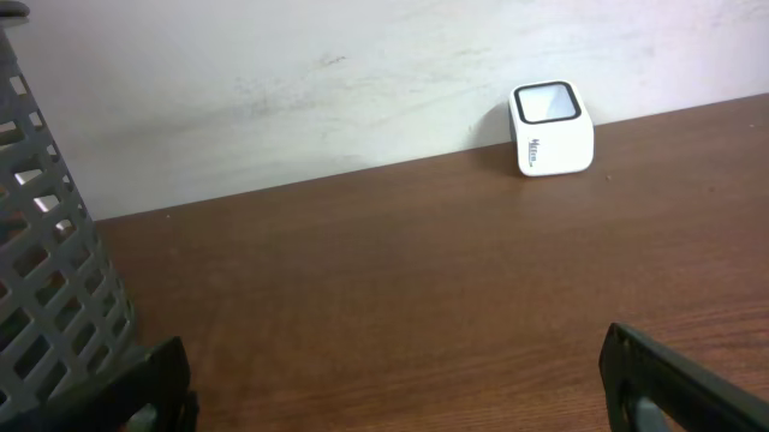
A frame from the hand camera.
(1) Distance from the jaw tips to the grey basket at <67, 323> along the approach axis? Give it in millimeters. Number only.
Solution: 129
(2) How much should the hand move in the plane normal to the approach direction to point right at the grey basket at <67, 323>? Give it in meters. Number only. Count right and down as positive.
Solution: [-0.211, 0.105]
